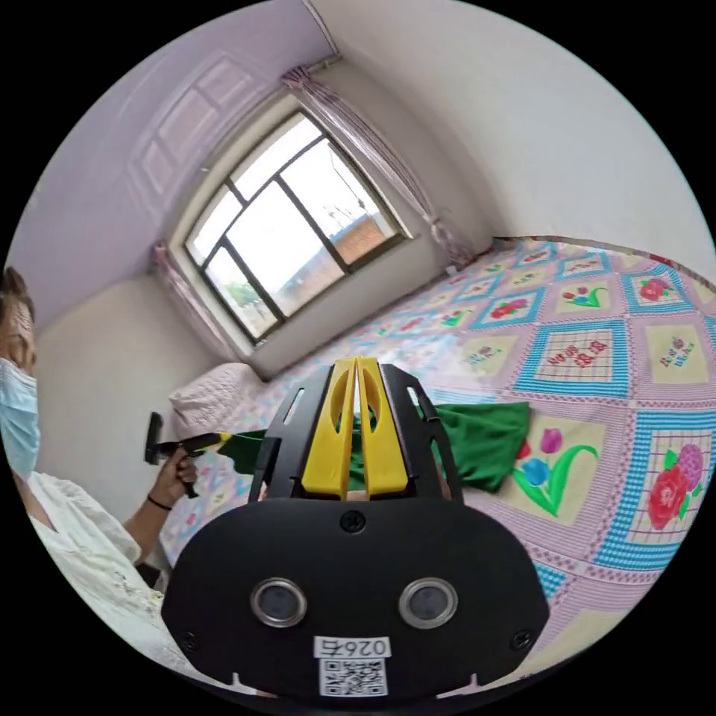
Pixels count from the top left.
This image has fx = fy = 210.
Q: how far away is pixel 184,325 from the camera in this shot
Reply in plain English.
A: Pixel 184,325 lies at roughly 2.198 meters from the camera.
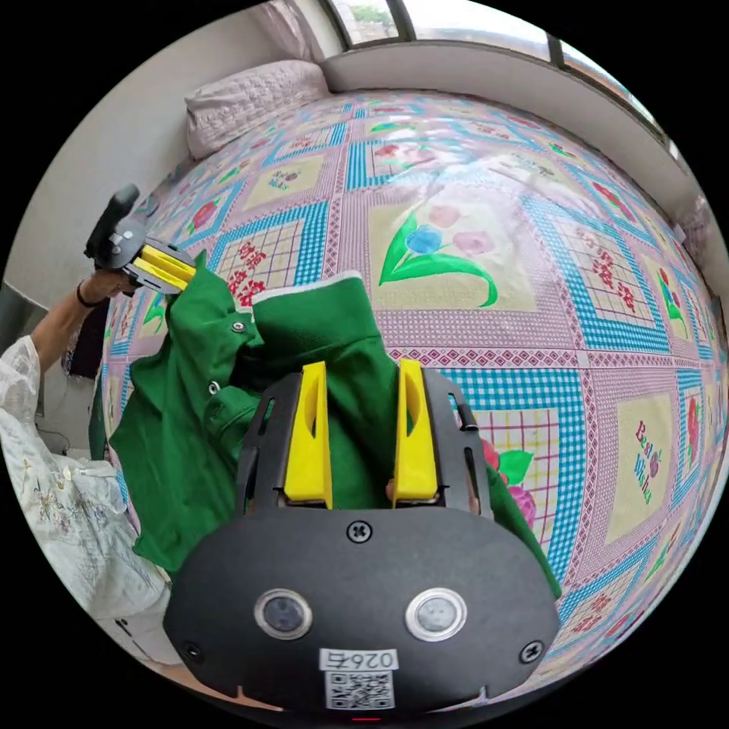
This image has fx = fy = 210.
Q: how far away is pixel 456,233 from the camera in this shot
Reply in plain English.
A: Pixel 456,233 lies at roughly 0.204 meters from the camera.
